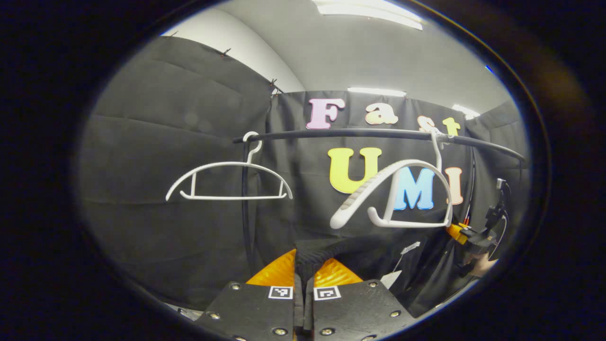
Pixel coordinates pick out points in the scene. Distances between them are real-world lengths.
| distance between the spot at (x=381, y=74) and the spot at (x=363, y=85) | 0.56 m. |
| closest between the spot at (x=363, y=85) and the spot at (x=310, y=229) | The spot at (x=310, y=229). |
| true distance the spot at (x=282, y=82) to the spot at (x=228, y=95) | 1.75 m. |
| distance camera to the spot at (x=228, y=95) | 0.81 m. |
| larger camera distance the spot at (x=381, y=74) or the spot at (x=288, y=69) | The spot at (x=288, y=69). |
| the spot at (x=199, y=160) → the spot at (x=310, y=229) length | 0.76 m. |
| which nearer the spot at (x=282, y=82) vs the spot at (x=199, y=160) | The spot at (x=199, y=160). |
